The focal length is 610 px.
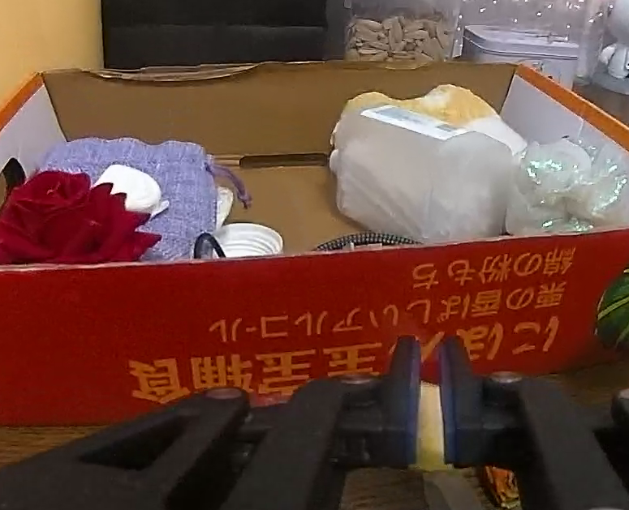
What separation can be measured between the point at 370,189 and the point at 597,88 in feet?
1.48

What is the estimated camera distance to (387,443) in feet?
0.32

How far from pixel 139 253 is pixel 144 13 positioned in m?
0.38

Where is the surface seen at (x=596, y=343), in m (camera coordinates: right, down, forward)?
(0.111, 0.037, 0.222)

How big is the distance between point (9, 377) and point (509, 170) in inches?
8.83

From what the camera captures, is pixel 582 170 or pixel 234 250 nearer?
pixel 582 170

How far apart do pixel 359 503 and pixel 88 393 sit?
0.10 metres

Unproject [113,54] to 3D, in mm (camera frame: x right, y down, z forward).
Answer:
(-189, -175, 511)

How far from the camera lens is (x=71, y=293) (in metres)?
0.17

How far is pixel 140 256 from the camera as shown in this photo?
0.20m

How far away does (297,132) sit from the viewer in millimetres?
391

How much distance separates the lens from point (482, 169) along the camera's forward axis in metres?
0.27

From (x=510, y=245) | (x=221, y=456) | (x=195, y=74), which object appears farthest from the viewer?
(x=195, y=74)

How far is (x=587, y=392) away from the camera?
0.714ft

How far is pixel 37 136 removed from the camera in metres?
0.33

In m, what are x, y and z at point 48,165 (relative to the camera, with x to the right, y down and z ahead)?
(-0.132, -0.040, 0.274)

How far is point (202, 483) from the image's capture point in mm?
79

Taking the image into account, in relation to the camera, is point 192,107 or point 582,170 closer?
point 582,170

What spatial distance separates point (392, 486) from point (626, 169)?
199mm

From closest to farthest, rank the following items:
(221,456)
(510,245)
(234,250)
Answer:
(221,456), (510,245), (234,250)

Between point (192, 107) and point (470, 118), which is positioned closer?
point (470, 118)

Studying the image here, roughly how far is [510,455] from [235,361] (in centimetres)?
11.6

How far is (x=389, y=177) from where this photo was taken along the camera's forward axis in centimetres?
28.9
